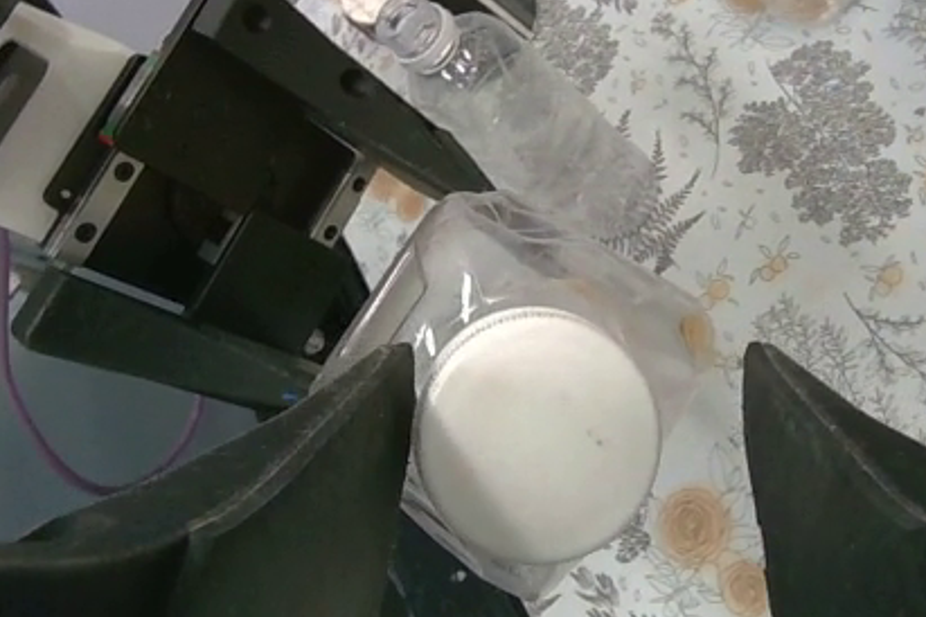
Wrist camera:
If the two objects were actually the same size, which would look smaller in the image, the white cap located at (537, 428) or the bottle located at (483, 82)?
The bottle
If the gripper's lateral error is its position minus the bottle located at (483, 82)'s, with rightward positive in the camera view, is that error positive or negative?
Positive
